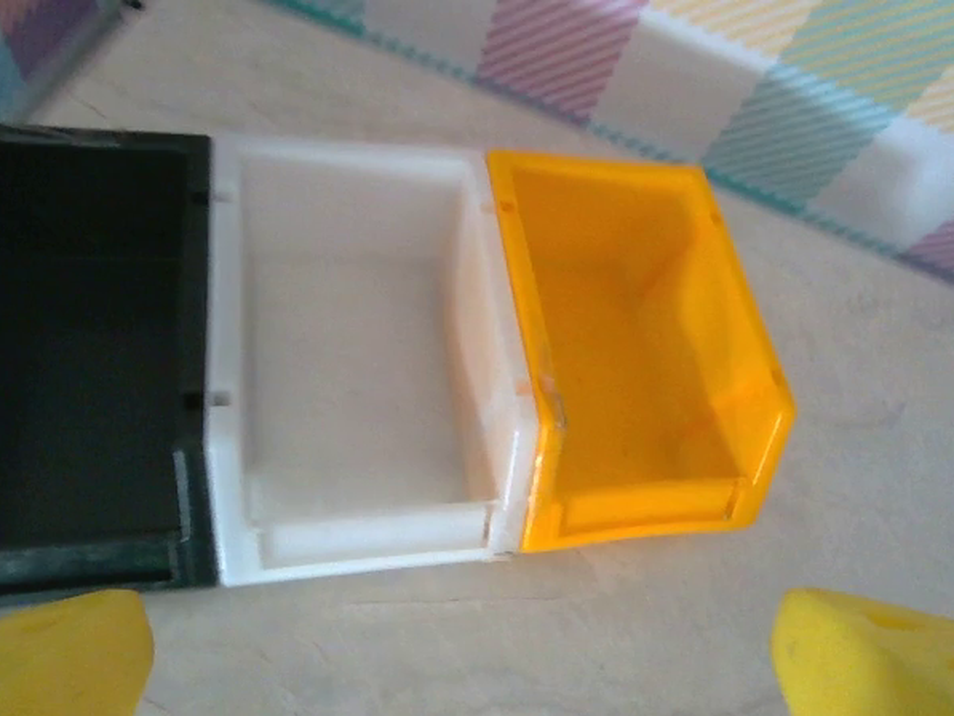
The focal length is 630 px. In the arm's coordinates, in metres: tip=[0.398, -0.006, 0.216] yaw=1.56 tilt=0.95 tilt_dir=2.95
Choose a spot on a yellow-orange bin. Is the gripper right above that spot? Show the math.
Yellow-orange bin: at (665, 408)
Going straight down, the gripper lands at: (344, 679)
Gap right in the image ≈ 0.163 m
Gap up in the image ≈ 0.136 m
Image right, in the arm's axes = (cos(yaw), sin(yaw)) = (cos(1.56), sin(1.56)) = (0.011, 1.000)
Image up, in the arm's axes = (-sin(yaw), cos(yaw)) = (-1.000, 0.011)
Move = gap right × image right + gap up × image up = 0.163 × (0.011, 1.000) + 0.136 × (-1.000, 0.011) = (-0.134, 0.164) m
Goal = tip + move = (0.398, -0.006) + (-0.134, 0.164) = (0.264, 0.158) m
Distance to move = √((-0.134)² + 0.164²) = 0.212 m
Lined up (within 0.02 m)? 0.212 ≥ 0.02, so no
